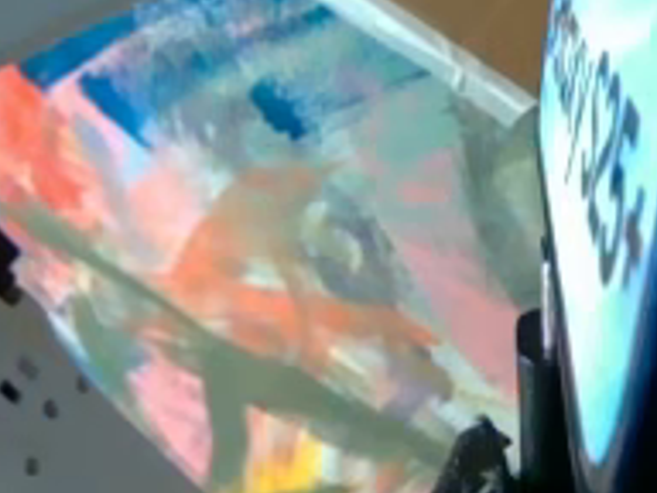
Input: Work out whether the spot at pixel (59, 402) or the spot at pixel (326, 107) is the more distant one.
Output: The spot at pixel (326, 107).
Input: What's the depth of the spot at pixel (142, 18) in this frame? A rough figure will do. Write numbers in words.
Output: Thirty-eight inches.
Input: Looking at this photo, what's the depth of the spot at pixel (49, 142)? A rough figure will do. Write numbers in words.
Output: Forty-three inches.
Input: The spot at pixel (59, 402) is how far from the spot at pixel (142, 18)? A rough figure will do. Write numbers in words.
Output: Twenty-five inches.
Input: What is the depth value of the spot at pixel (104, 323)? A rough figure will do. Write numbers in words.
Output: Forty-eight inches.
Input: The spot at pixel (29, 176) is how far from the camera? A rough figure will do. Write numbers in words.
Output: Forty-four inches.
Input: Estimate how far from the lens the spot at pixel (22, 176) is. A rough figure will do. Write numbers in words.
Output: Forty-four inches.
